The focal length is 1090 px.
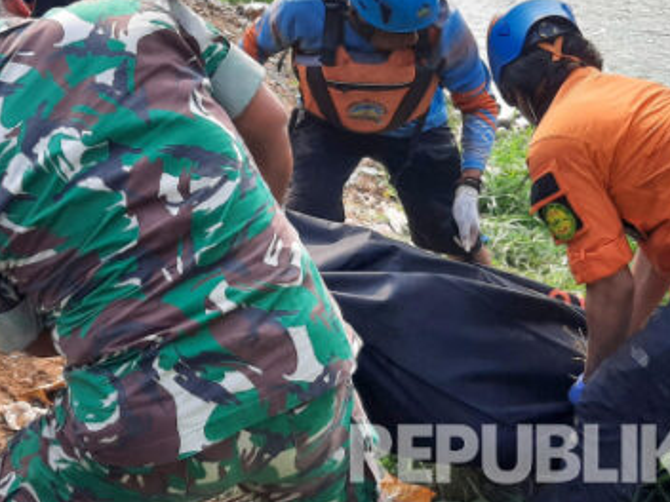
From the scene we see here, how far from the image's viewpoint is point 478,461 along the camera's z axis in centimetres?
282

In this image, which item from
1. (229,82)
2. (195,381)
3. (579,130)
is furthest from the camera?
(579,130)

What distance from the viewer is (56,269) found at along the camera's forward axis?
169 centimetres

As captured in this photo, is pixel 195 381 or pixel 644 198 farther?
pixel 644 198

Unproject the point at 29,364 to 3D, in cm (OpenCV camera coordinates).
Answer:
(-103, 38, 361)

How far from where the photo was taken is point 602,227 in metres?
2.66

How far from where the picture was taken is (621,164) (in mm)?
2692

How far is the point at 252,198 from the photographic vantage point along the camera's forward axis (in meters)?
1.77

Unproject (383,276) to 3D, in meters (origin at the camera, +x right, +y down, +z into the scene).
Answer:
(0.13, 0.07, 2.91)

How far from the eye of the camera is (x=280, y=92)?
23.5 feet

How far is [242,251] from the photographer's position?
1.73 metres

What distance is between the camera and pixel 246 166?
1.79 meters

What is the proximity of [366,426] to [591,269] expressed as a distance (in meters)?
0.87

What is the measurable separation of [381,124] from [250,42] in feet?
1.89

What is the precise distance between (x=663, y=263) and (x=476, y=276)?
1.62 ft

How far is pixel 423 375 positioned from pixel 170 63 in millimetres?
1284

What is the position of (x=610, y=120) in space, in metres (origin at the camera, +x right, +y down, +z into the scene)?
(0.66, -0.32, 2.66)

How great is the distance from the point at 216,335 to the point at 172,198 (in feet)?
0.73

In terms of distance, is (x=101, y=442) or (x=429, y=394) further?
(x=429, y=394)

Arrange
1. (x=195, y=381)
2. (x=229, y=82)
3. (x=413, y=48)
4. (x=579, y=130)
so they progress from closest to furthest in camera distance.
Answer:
(x=195, y=381)
(x=229, y=82)
(x=579, y=130)
(x=413, y=48)

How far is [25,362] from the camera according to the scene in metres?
3.61

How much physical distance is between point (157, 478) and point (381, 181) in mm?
4884

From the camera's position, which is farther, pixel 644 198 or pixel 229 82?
pixel 644 198
